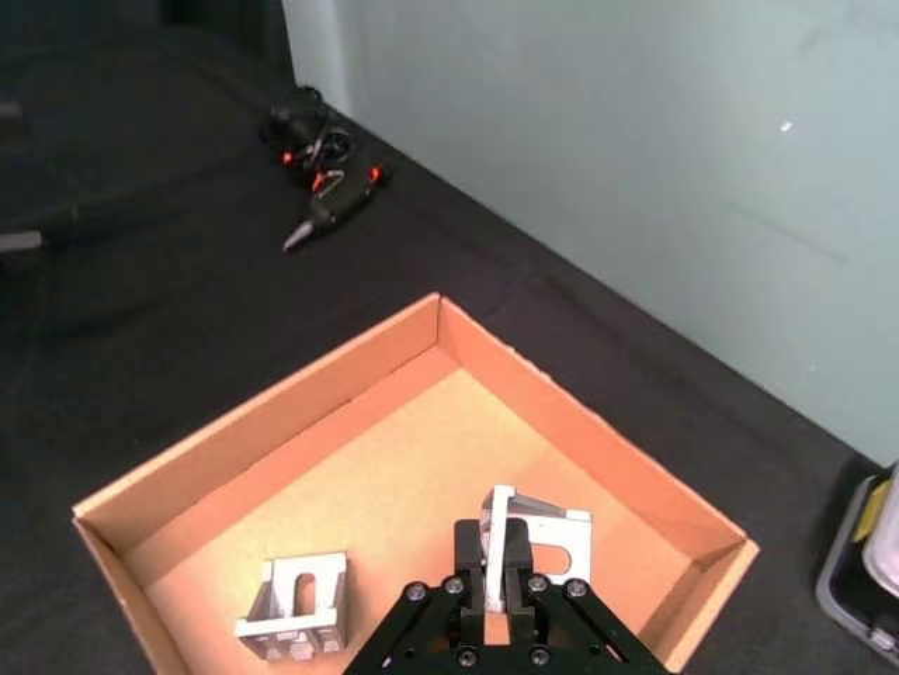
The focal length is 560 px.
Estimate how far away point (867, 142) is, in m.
0.458
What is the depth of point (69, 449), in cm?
27.7
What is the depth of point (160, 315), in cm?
34.2
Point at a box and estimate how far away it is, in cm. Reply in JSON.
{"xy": [379, 446], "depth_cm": 29.0}
